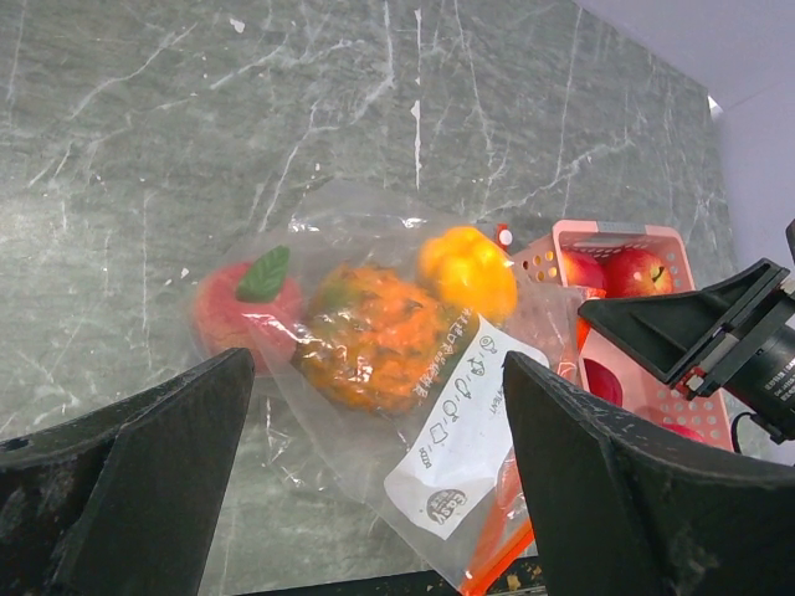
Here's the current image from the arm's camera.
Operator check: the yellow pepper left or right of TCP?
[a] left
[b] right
b
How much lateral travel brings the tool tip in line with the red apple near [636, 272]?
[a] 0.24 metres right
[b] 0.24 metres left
a
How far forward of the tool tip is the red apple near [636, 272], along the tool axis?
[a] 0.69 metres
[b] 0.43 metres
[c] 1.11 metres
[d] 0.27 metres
d
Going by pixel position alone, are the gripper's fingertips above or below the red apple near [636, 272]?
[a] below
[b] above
a
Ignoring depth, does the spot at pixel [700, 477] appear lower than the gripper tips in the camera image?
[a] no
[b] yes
b
